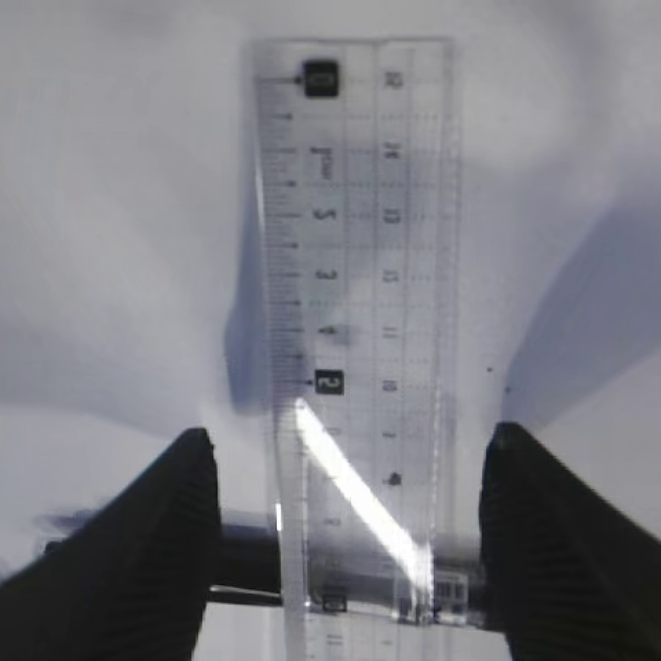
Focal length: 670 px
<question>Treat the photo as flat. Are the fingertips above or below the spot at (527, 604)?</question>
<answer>above</answer>
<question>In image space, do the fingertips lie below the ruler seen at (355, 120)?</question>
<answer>yes</answer>
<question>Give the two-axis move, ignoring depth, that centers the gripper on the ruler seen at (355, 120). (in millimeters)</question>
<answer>2 mm to the right and 56 mm up</answer>
